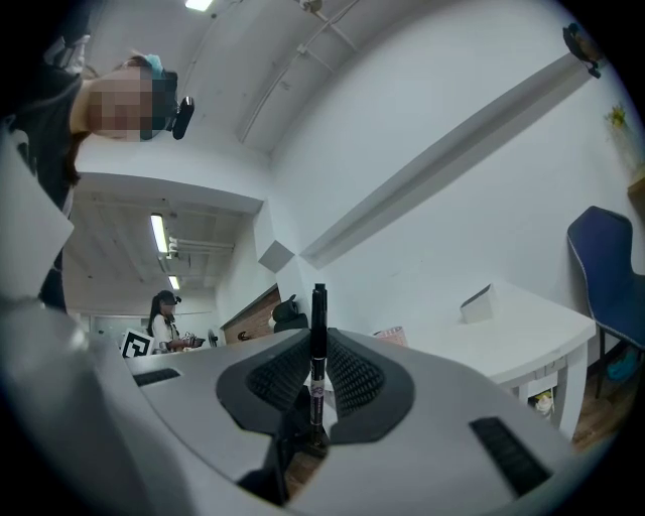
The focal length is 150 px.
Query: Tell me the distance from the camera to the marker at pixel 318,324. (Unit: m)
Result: Approximately 0.11 m
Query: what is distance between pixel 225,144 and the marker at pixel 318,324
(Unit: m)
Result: Approximately 2.31 m
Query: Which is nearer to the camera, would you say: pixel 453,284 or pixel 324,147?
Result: Pixel 453,284
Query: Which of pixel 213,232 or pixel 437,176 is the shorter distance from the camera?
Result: Pixel 437,176
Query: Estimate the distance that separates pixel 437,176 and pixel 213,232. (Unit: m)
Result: Approximately 3.80 m
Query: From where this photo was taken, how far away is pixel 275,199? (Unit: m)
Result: Approximately 1.45 m
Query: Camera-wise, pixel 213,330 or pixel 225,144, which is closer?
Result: Pixel 225,144
